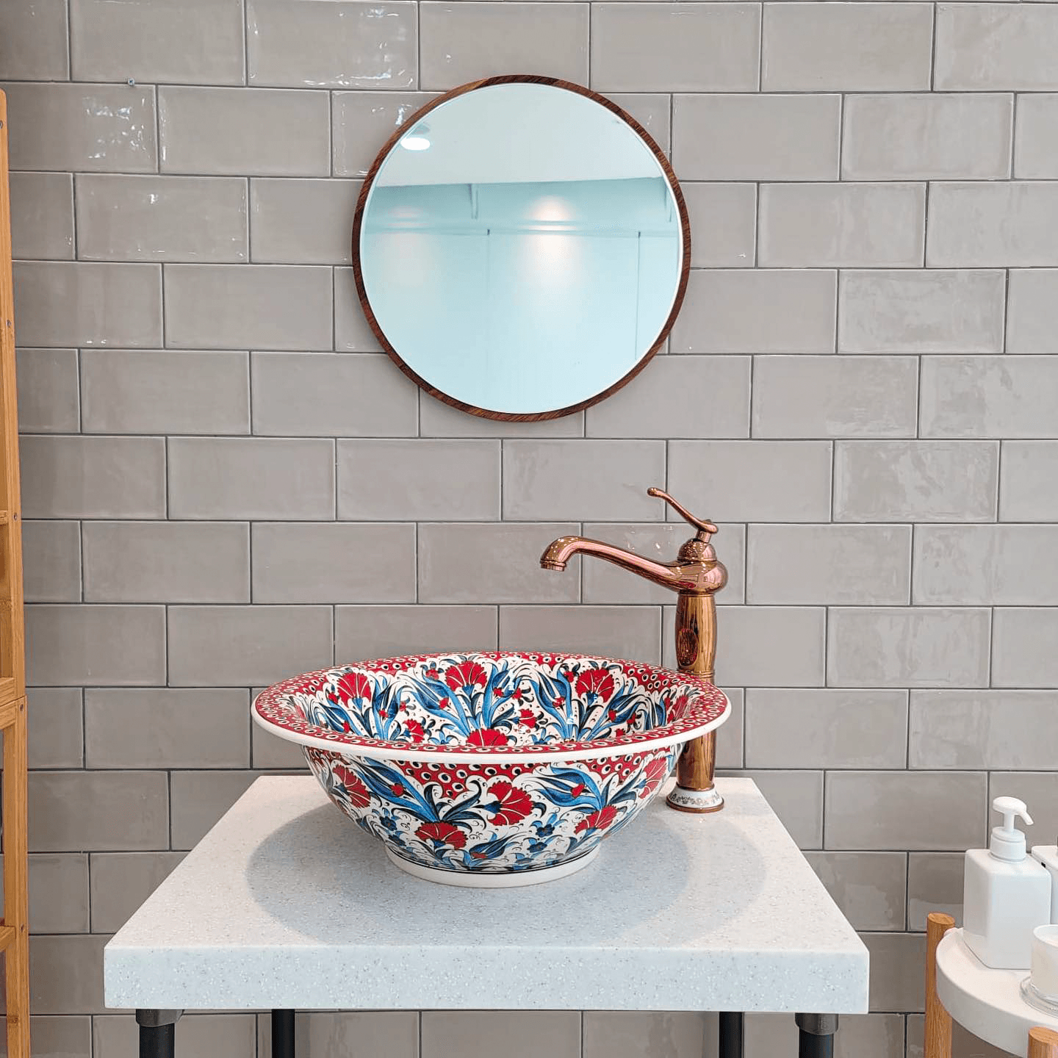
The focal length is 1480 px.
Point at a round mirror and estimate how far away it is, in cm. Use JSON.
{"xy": [521, 249], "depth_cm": 169.1}
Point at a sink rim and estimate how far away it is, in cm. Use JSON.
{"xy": [463, 752], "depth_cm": 122.0}
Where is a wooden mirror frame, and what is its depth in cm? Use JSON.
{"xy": [663, 170], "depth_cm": 168.4}
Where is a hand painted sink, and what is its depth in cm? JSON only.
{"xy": [490, 754], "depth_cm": 121.8}
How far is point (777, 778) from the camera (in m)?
1.748
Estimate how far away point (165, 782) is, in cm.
174.0
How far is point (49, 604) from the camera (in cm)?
172.3
